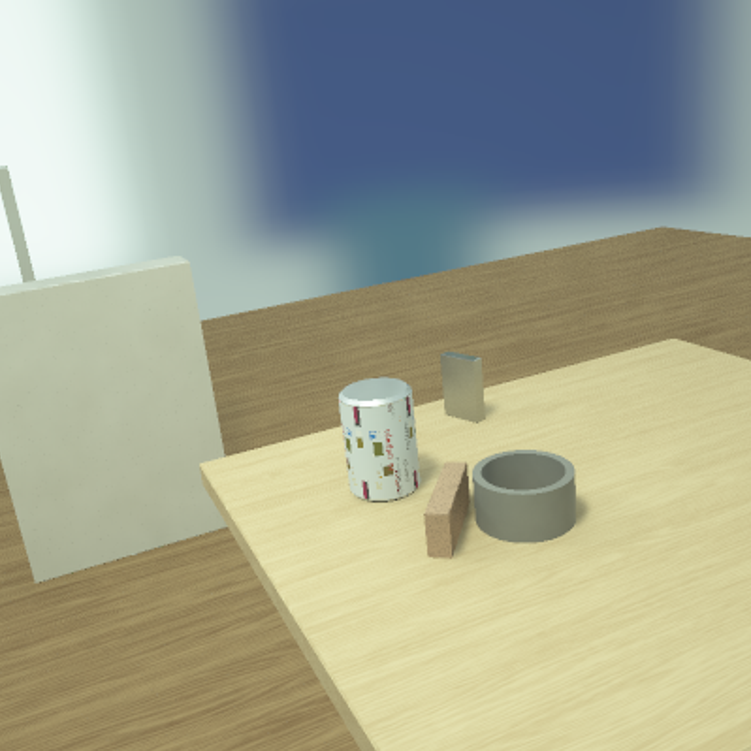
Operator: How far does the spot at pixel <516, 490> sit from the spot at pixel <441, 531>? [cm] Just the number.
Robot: 7.6
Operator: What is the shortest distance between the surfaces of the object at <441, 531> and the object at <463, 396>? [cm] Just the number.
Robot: 19.8
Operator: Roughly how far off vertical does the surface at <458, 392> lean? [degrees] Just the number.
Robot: 0
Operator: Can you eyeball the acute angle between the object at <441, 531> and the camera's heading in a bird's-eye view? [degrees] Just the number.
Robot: 17
